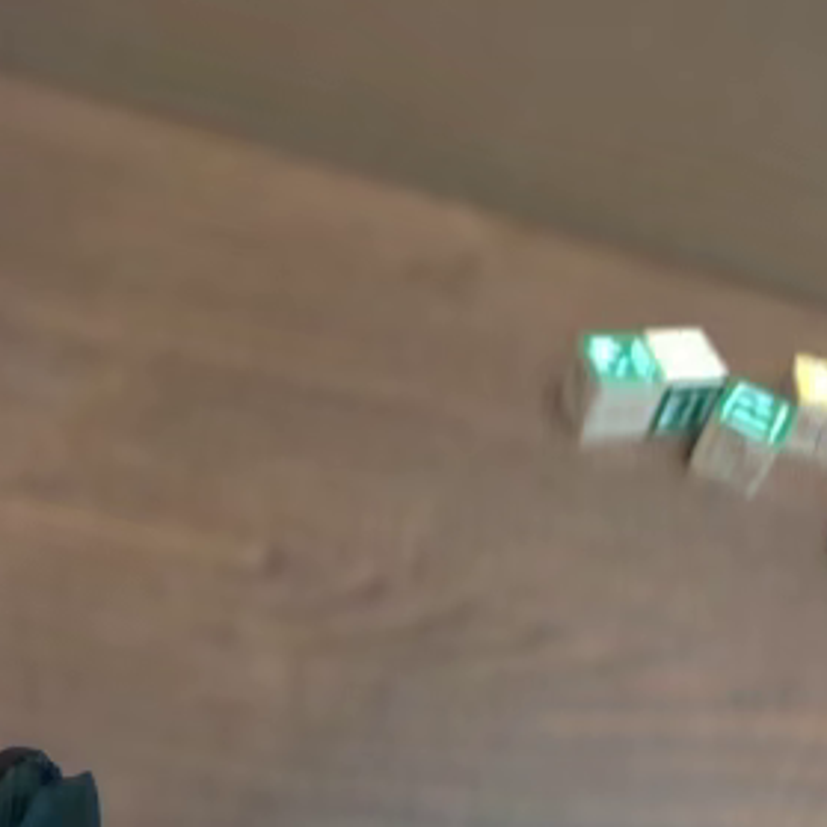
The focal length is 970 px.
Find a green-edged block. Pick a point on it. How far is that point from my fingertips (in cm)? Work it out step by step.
Where the fingertips would meet: pixel (531, 810), depth ≈ 9.5 cm
Green-edged block: pixel (751, 407), depth ≈ 38.8 cm
Ahead = object depth - fingertip depth = 38.8 - 9.5 = 29.3 cm
Right of the fingertips ≈ 8.6 cm
Down from the fingertips ≈ -5.9 cm
Straight-line distance = √(ahead² + right² + down²) = √(29.3² + 8.6² + (-5.9)²) = 31.1 cm
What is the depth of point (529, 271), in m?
0.480
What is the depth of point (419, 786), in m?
0.274
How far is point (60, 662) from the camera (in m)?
0.275
